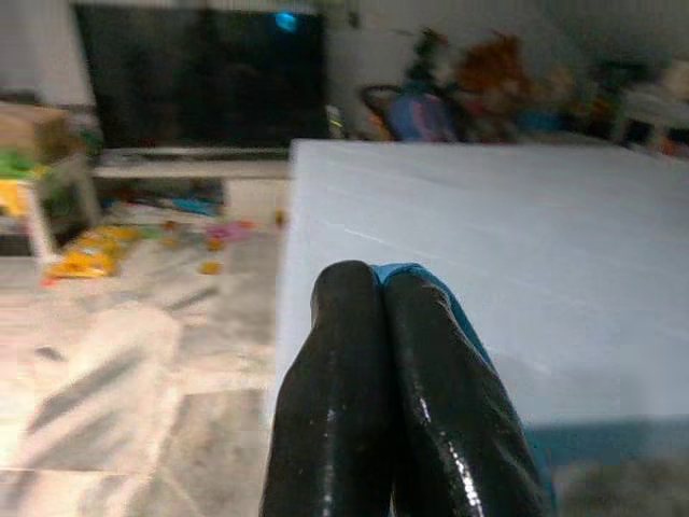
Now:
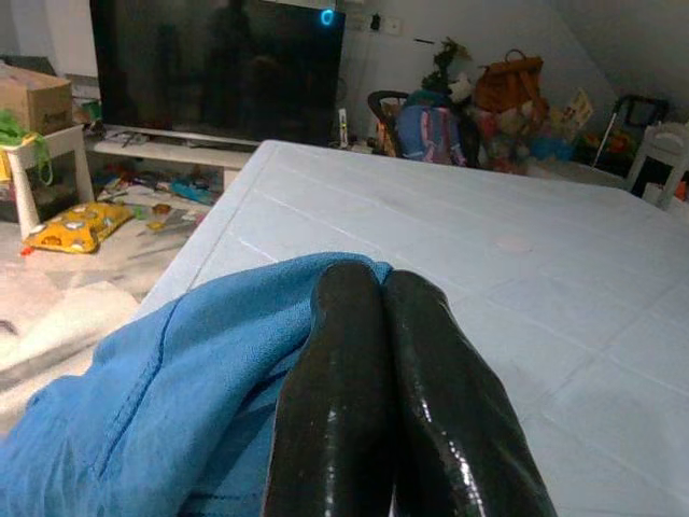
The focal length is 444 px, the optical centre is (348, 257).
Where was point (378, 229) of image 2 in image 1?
[433, 205]
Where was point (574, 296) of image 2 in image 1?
[621, 239]
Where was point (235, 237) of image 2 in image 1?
[316, 225]
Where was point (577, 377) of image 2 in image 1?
[649, 297]
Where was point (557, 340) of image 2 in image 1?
[621, 273]
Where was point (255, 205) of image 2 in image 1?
[317, 197]
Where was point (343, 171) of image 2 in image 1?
[375, 161]
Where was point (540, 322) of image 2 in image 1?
[602, 261]
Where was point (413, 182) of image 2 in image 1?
[440, 163]
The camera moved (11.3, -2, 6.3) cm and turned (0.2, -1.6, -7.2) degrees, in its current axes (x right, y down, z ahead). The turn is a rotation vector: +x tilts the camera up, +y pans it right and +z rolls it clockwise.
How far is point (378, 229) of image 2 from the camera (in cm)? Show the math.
Same point in image 1: (433, 205)
Lens distortion: small
With the camera's turn undone = (433, 205) rotated by (-0.2, 1.6, 7.2) degrees = (452, 218)
Shift in x = 452 - 378 = 74 px
Pixels from centre = 452 - 348 = 104 px
Depth = (focal length * move right - pixels from centre * move ahead) / shift = (444 * 11.3 - 104 * 6.3) / 74 = (5017.2 - 655.2) / 74 = 4362 / 74 = 58.9 cm
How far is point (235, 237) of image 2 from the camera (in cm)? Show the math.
Same point in image 1: (316, 225)
Lens distortion: small
With the camera's turn undone = (316, 225) rotated by (-0.2, 1.6, 7.2) degrees = (333, 224)
Shift in x = 333 - 235 = 98 px
Pixels from centre = 333 - 348 = -15 px
Depth = (focal length * move right - pixels from centre * move ahead) / shift = (444 * 11.3 - (-15) * 6.3) / 98 = (5017.2 - (-94.5)) / 98 = 5111.7 / 98 = 52.2 cm
